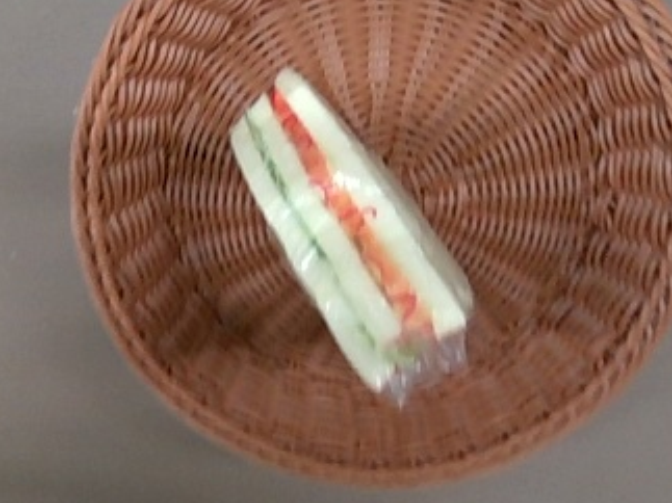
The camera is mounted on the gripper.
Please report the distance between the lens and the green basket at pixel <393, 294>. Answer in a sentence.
I'd need a view that shows the green basket, and this one doesn't.

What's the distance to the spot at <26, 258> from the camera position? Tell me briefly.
Maybe 439 mm.

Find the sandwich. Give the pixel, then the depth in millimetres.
<352, 256>, 331 mm

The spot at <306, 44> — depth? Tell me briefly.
Maybe 390 mm.

